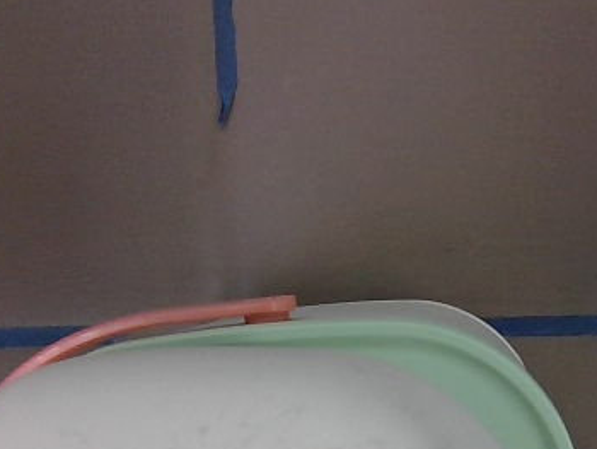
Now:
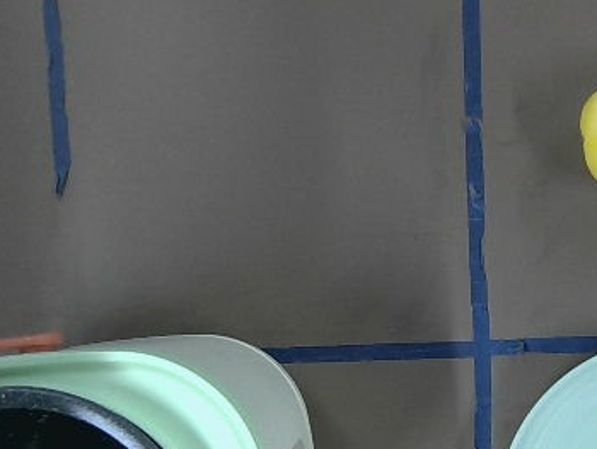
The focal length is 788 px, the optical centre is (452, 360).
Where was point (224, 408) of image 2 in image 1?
[538, 404]
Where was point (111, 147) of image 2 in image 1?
[287, 64]
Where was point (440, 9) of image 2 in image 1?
out of view
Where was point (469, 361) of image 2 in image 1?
out of view
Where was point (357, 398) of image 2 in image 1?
[578, 381]
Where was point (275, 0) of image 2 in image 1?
out of view
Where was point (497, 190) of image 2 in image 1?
out of view
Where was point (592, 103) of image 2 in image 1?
out of view
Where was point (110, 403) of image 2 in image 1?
hidden
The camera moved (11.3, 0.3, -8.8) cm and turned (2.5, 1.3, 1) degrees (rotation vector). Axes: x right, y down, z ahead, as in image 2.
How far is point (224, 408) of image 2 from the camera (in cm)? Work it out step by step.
Match in image 1: (538, 404)
Lens distortion: small
Corrected for the turn = (538, 404) rotated by (-2.5, -1.3, -1) degrees = (521, 437)
Disparity in x = 521 - 224 = 297 px
Pixels from centre = 521 - 452 = 69 px
Depth = (focal length · move right - pixels from centre · move ahead) / disparity = (788 · 11.3 - 69 · (-8.8)) / 297 = (8904.4 - (-607.2)) / 297 = 9511.6 / 297 = 32.0 cm
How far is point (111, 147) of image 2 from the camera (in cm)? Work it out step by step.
Match in image 1: (287, 64)
Lens distortion: small
Corrected for the turn = (287, 64) rotated by (-2.5, -1.3, -1) degrees = (266, 104)
Disparity in x = 266 - 111 = 155 px
Pixels from centre = 266 - 452 = -186 px
Depth = (focal length · move right - pixels from centre · move ahead) / disparity = (788 · 11.3 - (-186) · (-8.8)) / 155 = (8904.4 - 1636.8) / 155 = 7267.6 / 155 = 46.9 cm
